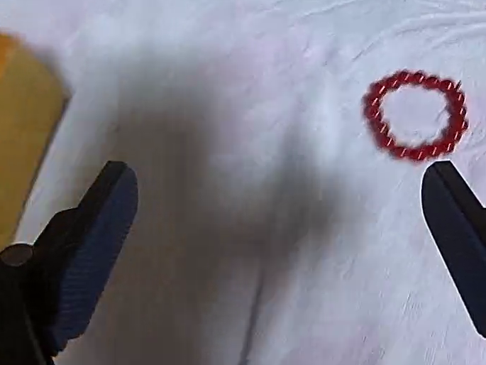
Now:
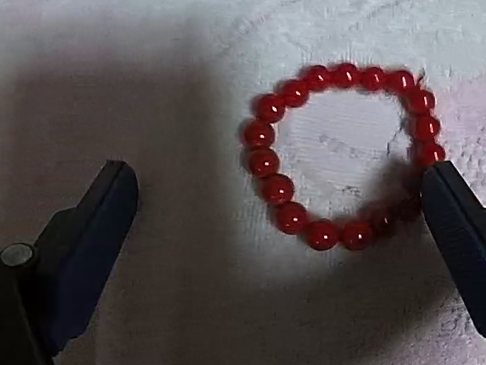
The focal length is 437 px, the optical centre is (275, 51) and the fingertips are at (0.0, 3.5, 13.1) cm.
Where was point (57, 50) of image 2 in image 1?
[246, 49]
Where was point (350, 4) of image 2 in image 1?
[422, 41]
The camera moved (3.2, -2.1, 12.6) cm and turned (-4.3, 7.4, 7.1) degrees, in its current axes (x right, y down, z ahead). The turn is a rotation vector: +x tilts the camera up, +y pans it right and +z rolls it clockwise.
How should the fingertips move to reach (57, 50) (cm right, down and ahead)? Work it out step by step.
Match in image 1: (246, 49)
Lens distortion: too large to triangulate
Depth by eye ≈ 15.5 cm
Right of the camera ≈ -8.5 cm
Down from the camera ≈ 0.0 cm
From the fingertips = (right, down, depth) − fingertips = (-8.5, 0.0, 15.5) − (0.0, 3.5, 13.1) = (-8.5, -3.5, 2.4) cm
Between the fingers? no
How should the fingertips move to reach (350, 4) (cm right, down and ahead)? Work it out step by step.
Match in image 1: (422, 41)
Lens distortion: too large to triangulate
Depth by eye ≈ 16.5 cm
Right of the camera = (x − centre x) × depth / focal length = (350 − 275) × 16.5 / 437 = 2.8 cm
Down from the camera = (y − centre y) × depth / focal length = (4 − 51) × 16.5 / 437 = -1.8 cm
From the fingertips = (right, down, depth) − fingertips = (2.8, -1.8, 16.5) − (0.0, 3.5, 13.1) = (2.8, -5.3, 3.4) cm
Between the fingers? no
